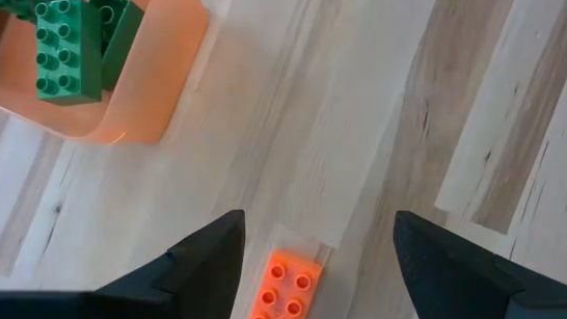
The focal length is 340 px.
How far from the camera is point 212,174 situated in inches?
9.07

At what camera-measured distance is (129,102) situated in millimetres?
193

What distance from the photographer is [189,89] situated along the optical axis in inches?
9.51

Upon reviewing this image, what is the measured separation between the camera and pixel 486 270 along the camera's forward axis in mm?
66

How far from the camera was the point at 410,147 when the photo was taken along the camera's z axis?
0.206 metres

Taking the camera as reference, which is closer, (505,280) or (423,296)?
(505,280)

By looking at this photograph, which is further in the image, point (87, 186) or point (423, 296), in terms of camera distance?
point (87, 186)

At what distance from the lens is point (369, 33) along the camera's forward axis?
219 millimetres

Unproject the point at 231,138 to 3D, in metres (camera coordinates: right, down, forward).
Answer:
(-0.035, -0.014, 0.231)

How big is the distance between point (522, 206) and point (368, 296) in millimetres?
105

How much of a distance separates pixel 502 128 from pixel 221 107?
7.02 inches

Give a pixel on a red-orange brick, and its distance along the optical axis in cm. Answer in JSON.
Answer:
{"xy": [284, 303], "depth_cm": 19.8}

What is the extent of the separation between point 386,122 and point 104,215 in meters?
0.206

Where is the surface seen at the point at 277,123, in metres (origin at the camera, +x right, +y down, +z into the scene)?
(-0.004, -0.024, 0.225)

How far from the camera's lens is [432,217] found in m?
0.199

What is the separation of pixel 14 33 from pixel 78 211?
158 mm

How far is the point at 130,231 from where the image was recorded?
0.238 meters

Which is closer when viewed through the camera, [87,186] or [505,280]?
[505,280]
